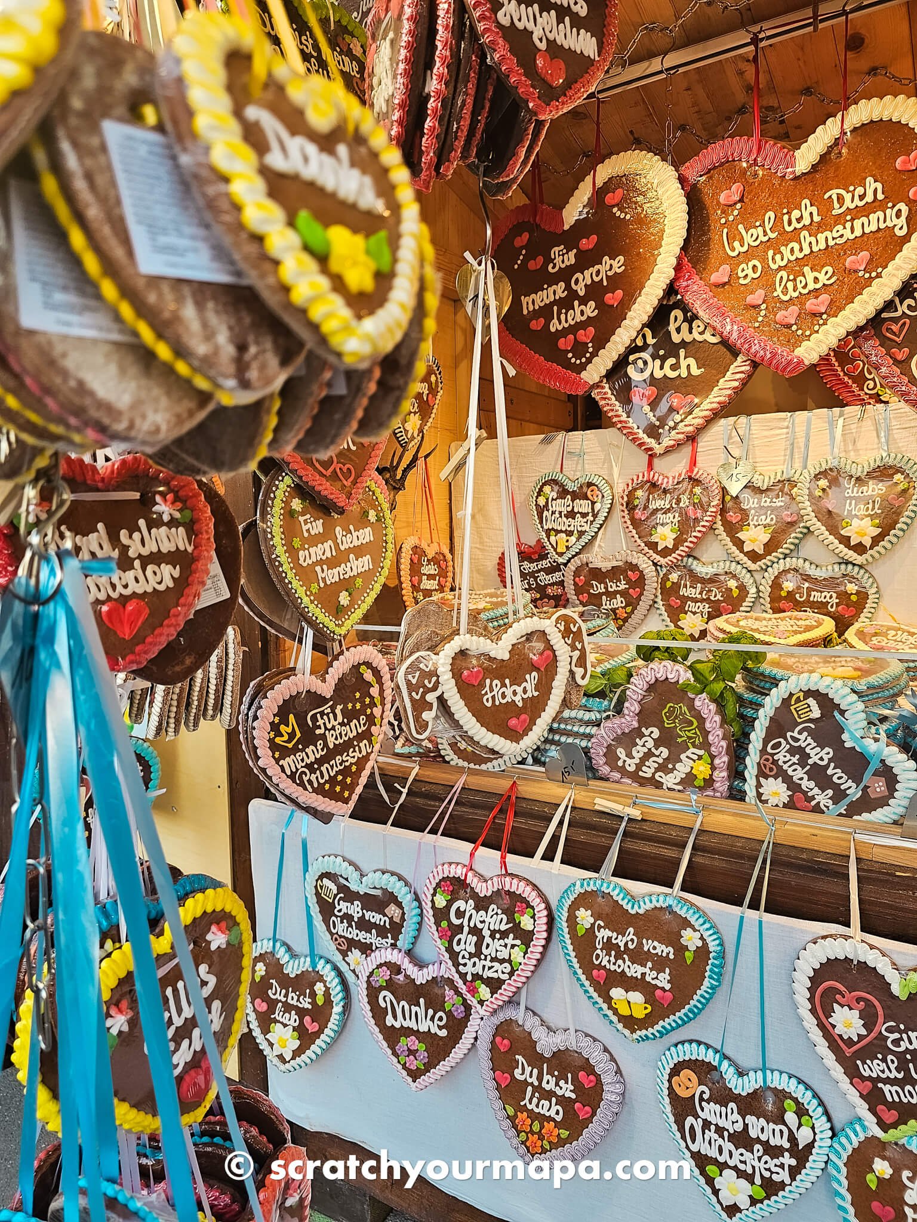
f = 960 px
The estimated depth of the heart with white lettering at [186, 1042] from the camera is 64 cm.
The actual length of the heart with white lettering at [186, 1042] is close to 19 cm.
